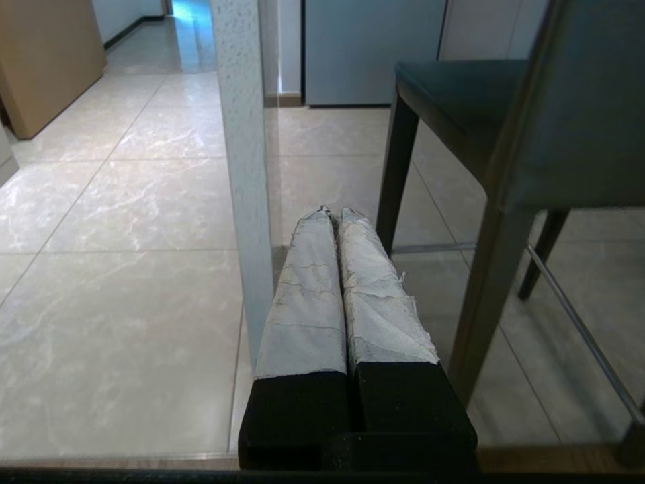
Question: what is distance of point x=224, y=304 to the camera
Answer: Estimated at 104.7cm.

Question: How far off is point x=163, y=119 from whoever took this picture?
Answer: Looks like 198.7cm.

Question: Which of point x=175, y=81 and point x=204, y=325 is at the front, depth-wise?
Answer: Point x=204, y=325 is nearer the lens.

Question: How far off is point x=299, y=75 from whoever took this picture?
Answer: 206.5cm from the camera.

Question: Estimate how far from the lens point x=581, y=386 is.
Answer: I'd say 91.2cm.

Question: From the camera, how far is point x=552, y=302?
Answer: Estimated at 110.7cm.

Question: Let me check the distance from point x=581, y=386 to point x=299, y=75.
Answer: Looks like 170.2cm.

